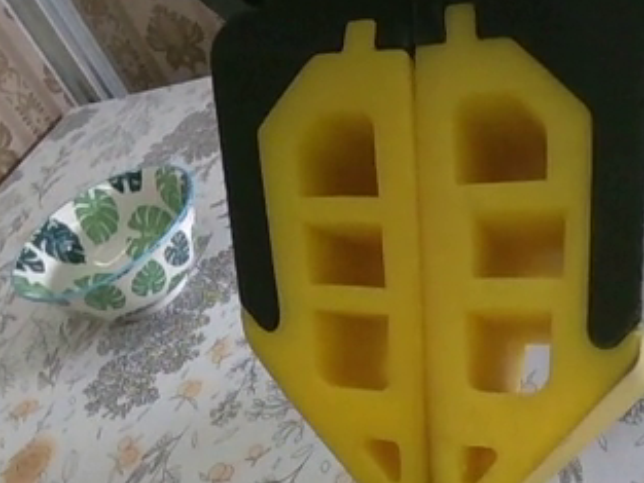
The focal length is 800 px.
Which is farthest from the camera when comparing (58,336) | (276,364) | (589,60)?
(58,336)

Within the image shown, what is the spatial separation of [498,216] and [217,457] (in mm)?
326

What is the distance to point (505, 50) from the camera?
0.278ft

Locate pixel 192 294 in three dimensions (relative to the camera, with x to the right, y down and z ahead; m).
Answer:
(-0.079, 0.034, 0.507)

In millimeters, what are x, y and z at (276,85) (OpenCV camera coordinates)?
(-5, -18, 98)

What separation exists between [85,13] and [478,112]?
84.3 centimetres

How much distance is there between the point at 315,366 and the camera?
0.329 feet

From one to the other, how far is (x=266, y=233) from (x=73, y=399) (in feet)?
1.33

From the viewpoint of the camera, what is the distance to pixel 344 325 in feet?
0.34

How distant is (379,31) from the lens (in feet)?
0.30

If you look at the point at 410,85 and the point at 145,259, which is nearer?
the point at 410,85

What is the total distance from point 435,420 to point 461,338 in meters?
0.01

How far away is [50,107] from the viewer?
0.87 meters

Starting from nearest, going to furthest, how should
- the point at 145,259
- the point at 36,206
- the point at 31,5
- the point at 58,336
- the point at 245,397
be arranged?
the point at 245,397 → the point at 145,259 → the point at 58,336 → the point at 36,206 → the point at 31,5

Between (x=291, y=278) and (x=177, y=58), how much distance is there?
2.629ft

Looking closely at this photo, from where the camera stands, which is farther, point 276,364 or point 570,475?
point 570,475

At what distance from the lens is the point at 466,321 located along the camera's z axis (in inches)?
3.57

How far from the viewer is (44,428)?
18.21 inches

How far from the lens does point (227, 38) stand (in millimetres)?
101

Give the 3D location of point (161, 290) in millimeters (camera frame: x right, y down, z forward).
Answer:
(-94, 30, 489)

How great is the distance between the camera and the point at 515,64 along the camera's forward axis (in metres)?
0.08

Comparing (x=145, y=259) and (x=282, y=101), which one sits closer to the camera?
(x=282, y=101)
